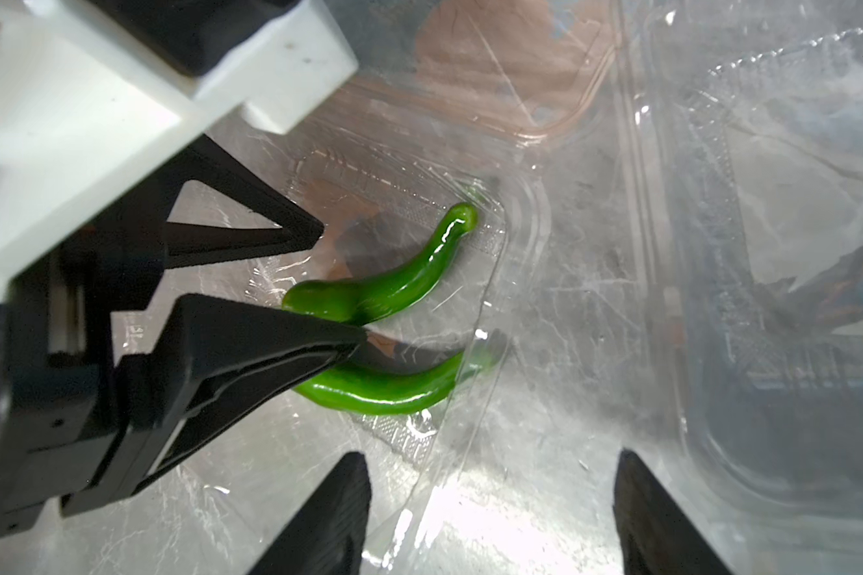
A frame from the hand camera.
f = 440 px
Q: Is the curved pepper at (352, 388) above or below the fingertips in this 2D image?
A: above
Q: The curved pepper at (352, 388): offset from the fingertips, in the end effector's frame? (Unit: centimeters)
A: left: 5.9 centimetres, then down: 5.3 centimetres, then forward: 7.6 centimetres
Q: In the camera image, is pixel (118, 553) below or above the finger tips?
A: below
